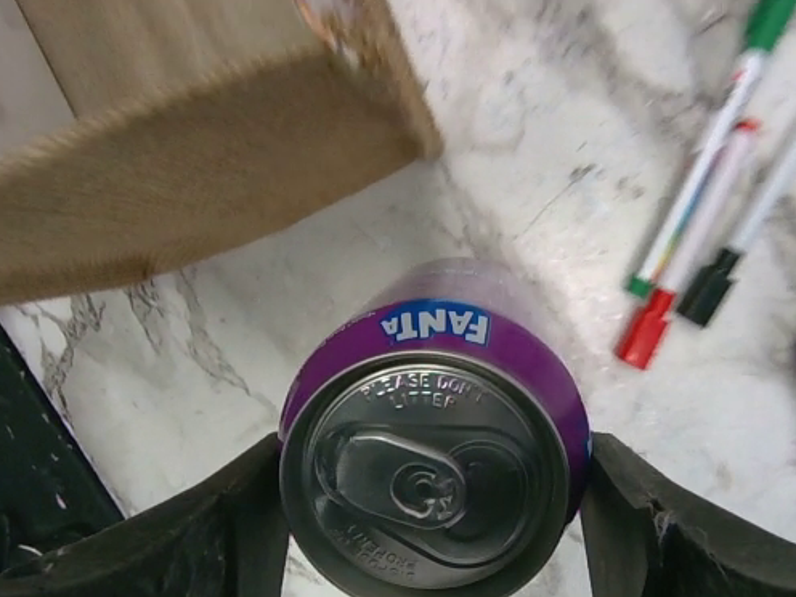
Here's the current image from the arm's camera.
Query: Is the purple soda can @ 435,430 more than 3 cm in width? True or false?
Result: True
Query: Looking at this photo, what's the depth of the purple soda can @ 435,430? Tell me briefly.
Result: Maybe 12 cm.
